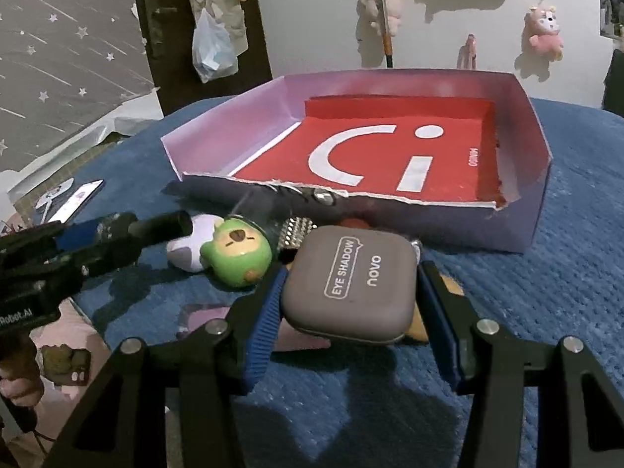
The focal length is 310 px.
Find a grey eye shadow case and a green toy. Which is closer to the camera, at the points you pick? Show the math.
Grey eye shadow case: at (352, 284), depth ≈ 10.1 cm
Green toy: at (237, 259), depth ≈ 16.6 cm
Depths: 10.1 < 16.6
Closer: grey eye shadow case
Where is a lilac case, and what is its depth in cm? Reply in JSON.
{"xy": [186, 252], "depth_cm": 18.7}
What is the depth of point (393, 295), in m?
0.098
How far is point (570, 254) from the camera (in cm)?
16.0
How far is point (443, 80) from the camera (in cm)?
33.3
